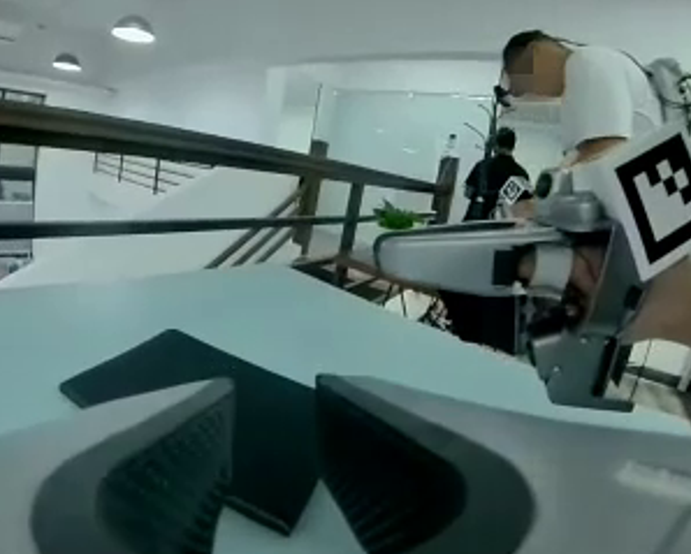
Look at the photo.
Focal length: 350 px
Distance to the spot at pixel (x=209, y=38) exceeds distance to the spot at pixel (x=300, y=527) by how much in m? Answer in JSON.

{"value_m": 3.19}

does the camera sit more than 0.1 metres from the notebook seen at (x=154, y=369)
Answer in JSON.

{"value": true}

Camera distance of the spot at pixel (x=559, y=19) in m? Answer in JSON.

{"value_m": 2.10}

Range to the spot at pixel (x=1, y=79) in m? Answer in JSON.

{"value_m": 3.18}

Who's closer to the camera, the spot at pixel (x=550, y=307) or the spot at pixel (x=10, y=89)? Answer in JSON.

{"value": "spot at pixel (x=550, y=307)"}

